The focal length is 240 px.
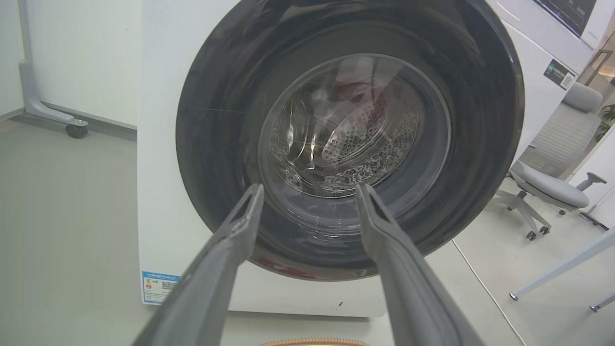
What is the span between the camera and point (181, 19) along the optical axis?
0.223m

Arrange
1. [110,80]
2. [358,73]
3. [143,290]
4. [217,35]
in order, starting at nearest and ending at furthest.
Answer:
[217,35]
[358,73]
[143,290]
[110,80]

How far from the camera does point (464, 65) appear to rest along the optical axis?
26.2 cm

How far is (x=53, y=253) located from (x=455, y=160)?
822 millimetres

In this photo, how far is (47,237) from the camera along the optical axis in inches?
20.06

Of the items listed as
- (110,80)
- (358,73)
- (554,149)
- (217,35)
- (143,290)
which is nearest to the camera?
(217,35)

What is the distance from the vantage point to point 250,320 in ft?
1.701

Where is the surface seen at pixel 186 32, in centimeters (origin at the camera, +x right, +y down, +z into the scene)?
(-11.9, -13.4, 22.9)

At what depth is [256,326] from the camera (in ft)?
1.683

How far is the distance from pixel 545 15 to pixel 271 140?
0.382m

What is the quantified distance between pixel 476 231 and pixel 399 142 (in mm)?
1198

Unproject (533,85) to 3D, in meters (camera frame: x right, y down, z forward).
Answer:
(0.314, -0.111, 0.309)

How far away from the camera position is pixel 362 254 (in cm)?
40.1

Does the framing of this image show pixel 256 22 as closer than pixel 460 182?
Yes

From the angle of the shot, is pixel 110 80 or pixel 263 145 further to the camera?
pixel 110 80

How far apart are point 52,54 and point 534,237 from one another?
7.967ft

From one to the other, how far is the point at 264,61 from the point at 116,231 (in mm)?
621

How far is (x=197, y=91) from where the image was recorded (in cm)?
24.3

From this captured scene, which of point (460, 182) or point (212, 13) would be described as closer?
point (212, 13)

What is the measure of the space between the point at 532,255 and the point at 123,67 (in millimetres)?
2035

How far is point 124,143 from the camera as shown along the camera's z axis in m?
0.873

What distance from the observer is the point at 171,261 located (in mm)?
394

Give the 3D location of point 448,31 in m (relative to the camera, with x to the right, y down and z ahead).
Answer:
(0.149, -0.141, 0.240)
